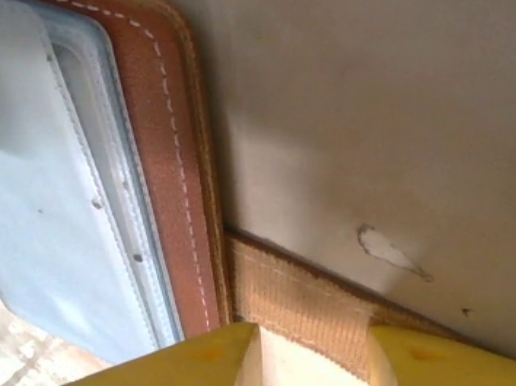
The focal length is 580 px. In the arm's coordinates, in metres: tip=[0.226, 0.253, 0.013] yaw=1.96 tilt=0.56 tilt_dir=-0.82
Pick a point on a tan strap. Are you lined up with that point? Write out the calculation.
Tan strap: pixel (293, 294)
Spot straight below the gripper: (331, 329)
Gap right in the image ≈ -0.007 m
Gap up in the image ≈ 0.005 m
Image right, in the arm's axes = (cos(yaw), sin(yaw)) = (cos(1.96), sin(1.96)) = (-0.379, 0.925)
Image up, in the arm's axes = (-sin(yaw), cos(yaw)) = (-0.925, -0.379)
Move = gap right · image right + gap up · image up = -0.007 · (-0.379, 0.925) + 0.005 · (-0.925, -0.379) = (-0.002, -0.008) m
Goal = tip + move = (0.226, 0.253) + (-0.002, -0.008) = (0.224, 0.245) m
Distance to move = √((-0.002)² + (-0.008)²) = 0.008 m
Lined up (within 0.02 m)? 0.008 < 0.02, so yes
